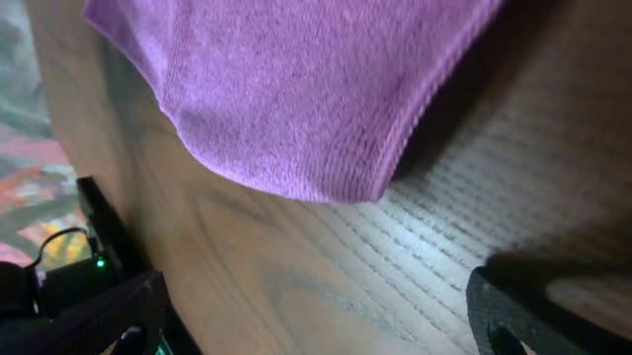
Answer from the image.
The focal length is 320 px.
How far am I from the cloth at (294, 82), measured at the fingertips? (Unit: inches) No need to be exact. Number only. 3
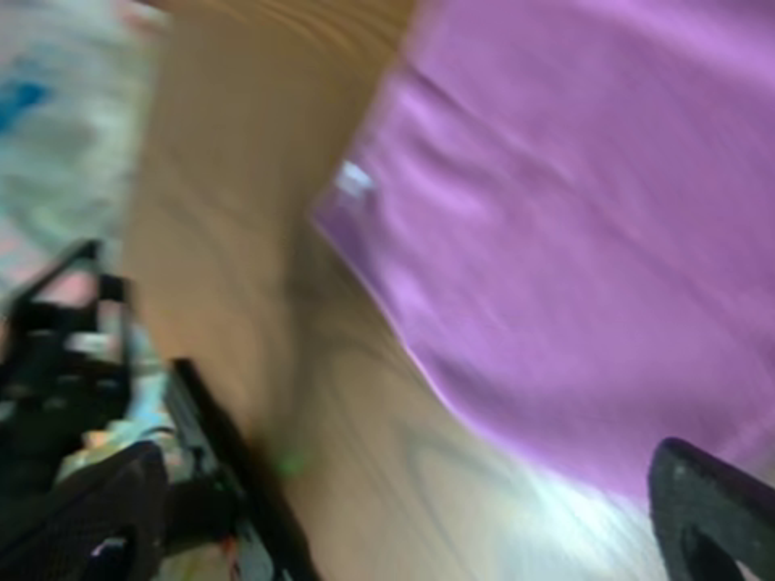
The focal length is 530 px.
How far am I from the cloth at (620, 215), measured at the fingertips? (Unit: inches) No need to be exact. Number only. 8
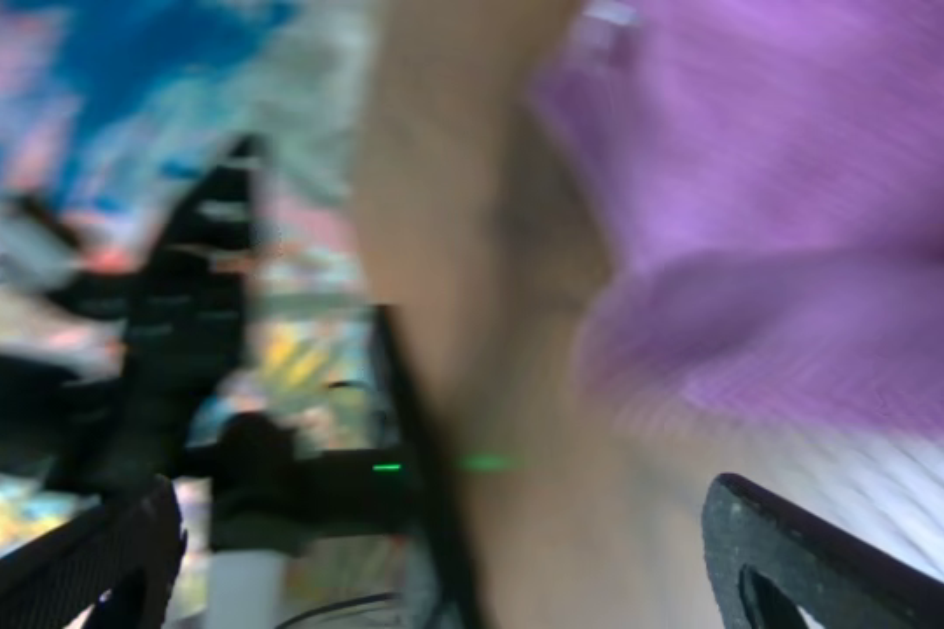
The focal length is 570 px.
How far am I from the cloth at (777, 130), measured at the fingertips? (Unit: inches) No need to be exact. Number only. 6
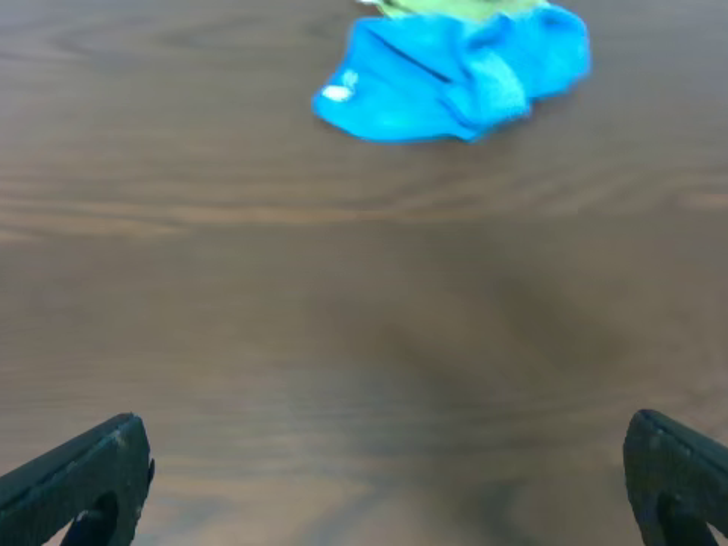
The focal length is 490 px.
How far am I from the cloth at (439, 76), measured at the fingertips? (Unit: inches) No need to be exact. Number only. 15
